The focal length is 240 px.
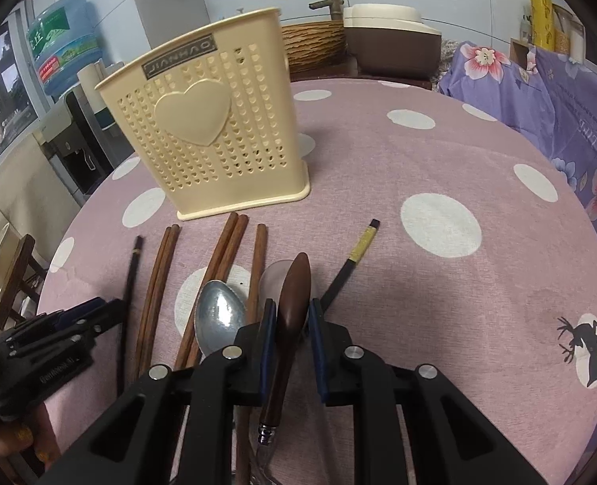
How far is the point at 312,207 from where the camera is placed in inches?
7.94

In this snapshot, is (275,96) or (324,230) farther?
(324,230)

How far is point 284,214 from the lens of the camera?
202 mm

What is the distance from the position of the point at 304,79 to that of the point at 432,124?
0.360m

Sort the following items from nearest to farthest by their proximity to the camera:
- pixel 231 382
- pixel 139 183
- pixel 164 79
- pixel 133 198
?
1. pixel 231 382
2. pixel 164 79
3. pixel 133 198
4. pixel 139 183

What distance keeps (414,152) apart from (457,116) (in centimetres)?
16.6

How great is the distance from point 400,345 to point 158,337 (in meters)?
0.162

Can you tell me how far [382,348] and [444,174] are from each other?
0.591 ft

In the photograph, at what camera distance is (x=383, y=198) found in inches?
7.71

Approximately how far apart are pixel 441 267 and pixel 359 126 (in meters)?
0.218

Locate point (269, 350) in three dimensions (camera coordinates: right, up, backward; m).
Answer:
(-0.011, -0.041, -0.085)

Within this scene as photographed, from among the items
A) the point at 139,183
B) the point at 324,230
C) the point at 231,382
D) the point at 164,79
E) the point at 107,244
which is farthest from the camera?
the point at 139,183

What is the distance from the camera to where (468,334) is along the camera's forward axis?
0.375 ft

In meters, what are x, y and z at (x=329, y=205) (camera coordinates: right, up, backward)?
(0.025, 0.030, -0.200)

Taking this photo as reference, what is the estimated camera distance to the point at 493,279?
0.429 feet

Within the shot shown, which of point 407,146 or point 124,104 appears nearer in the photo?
point 124,104

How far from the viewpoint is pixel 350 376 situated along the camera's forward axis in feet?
0.228

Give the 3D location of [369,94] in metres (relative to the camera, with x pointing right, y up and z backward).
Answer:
(0.127, 0.263, -0.364)

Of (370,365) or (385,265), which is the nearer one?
(370,365)

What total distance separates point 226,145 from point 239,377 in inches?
6.06

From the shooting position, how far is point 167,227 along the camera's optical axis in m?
0.222

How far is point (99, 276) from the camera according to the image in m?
0.197

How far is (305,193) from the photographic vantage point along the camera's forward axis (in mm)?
209
